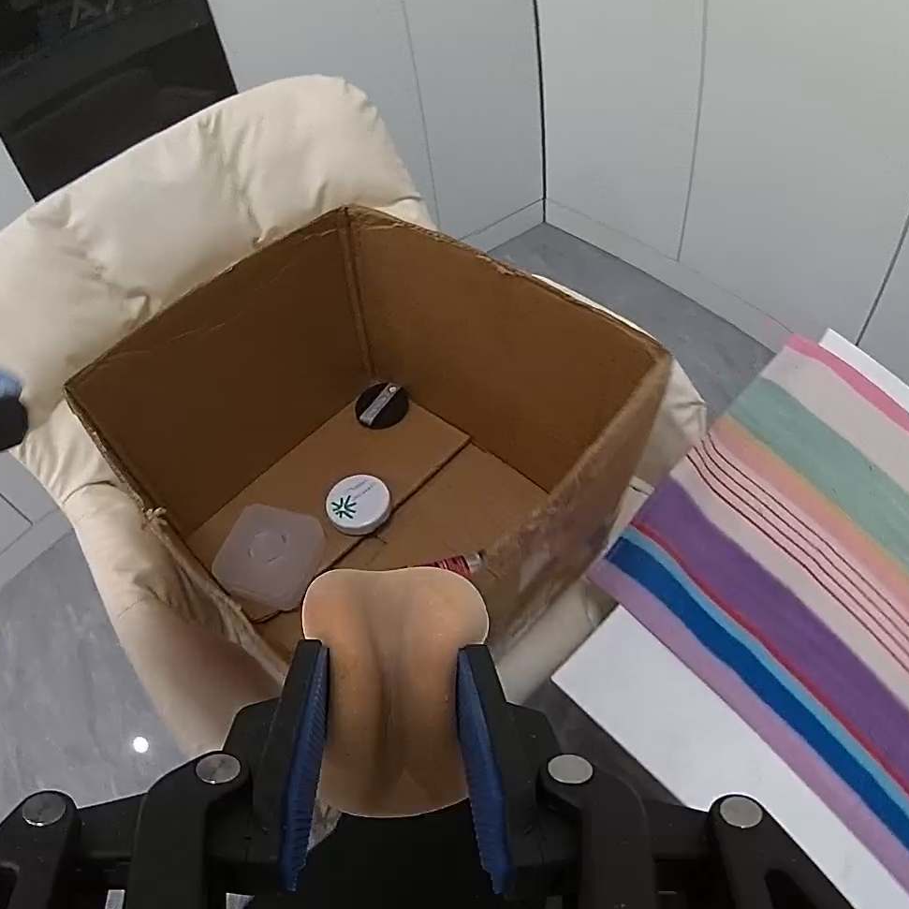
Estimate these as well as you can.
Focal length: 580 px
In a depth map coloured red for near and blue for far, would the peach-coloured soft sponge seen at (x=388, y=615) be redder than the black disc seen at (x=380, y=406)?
yes

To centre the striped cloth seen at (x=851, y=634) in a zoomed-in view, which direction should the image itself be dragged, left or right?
left

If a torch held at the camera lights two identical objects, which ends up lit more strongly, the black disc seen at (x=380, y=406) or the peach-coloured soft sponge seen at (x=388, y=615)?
the peach-coloured soft sponge

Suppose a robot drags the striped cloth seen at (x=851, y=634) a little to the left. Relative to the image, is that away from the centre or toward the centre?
toward the centre

